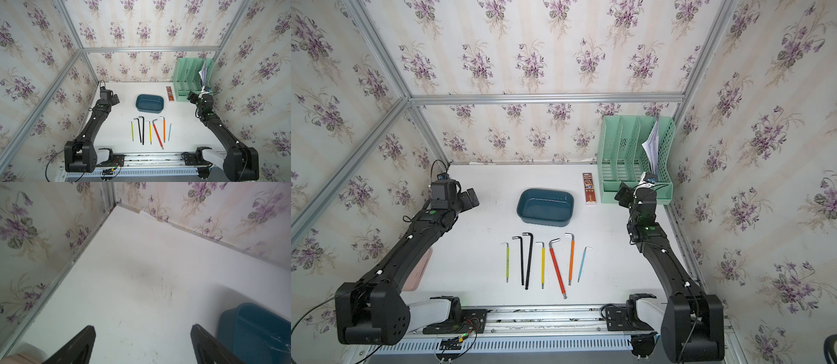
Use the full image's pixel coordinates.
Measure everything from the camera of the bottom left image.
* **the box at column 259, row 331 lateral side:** right
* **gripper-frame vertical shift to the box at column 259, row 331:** 17.5 cm down
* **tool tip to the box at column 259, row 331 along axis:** 11.6 cm
